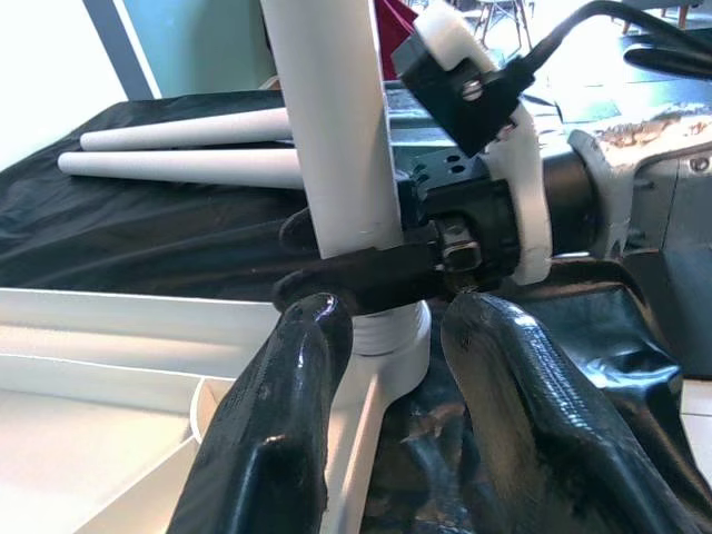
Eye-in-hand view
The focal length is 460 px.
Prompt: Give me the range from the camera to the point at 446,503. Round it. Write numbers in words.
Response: eighteen centimetres

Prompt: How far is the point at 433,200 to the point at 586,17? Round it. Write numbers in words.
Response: eight centimetres

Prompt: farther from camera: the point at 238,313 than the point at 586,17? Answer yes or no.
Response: yes

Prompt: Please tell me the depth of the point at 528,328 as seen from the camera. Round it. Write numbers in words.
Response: eight centimetres

